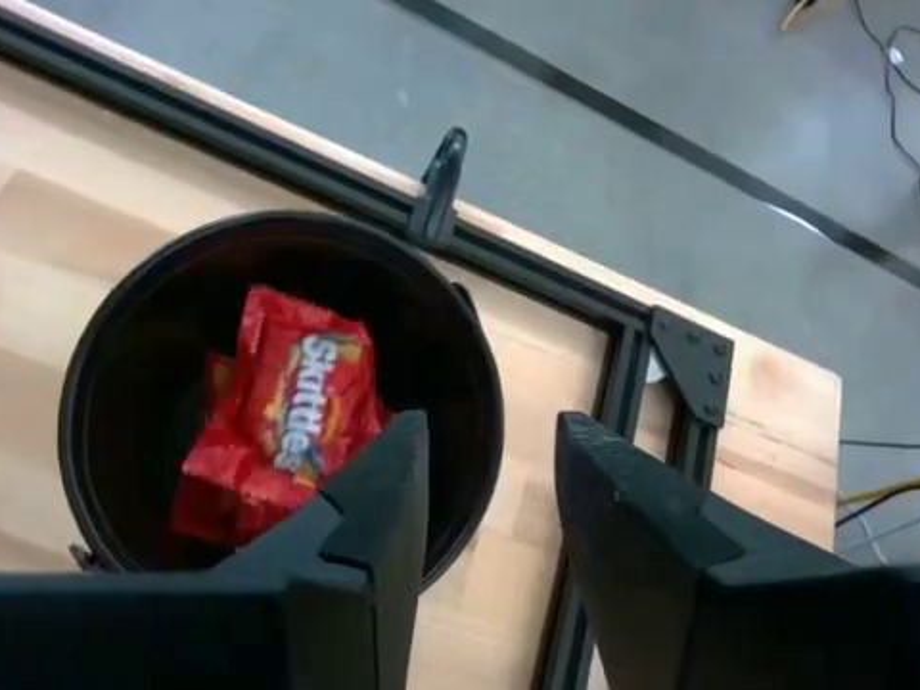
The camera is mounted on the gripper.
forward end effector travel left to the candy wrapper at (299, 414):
13 cm
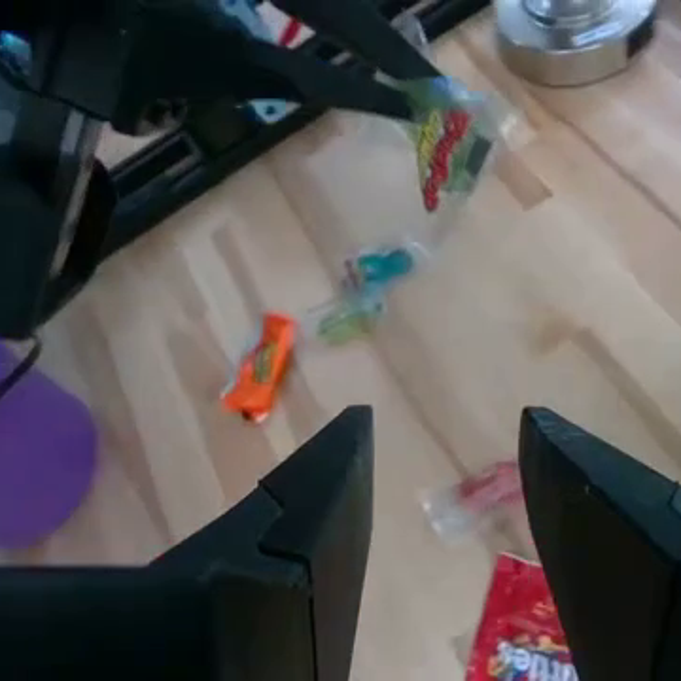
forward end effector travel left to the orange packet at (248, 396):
29 cm
